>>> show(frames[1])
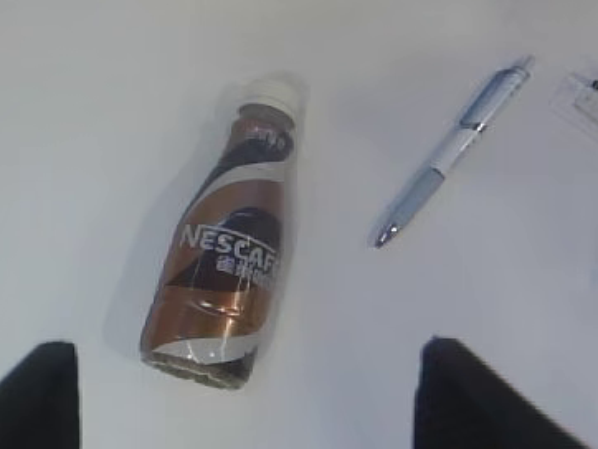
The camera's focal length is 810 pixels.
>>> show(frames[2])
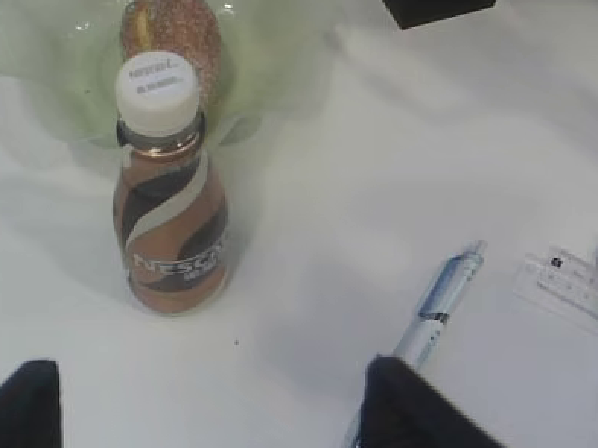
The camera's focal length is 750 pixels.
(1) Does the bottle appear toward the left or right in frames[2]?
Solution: left
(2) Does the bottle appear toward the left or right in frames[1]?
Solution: left
